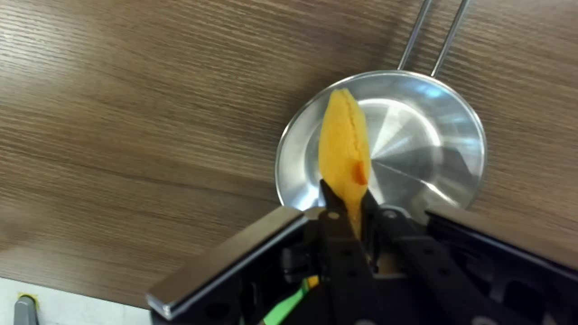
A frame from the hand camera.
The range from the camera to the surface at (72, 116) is 263mm.
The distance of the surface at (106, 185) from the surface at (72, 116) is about 64mm.
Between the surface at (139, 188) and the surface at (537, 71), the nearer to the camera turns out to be the surface at (537, 71).
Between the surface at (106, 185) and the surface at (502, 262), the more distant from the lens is the surface at (106, 185).
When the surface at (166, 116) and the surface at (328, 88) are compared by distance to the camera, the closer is the surface at (328, 88).
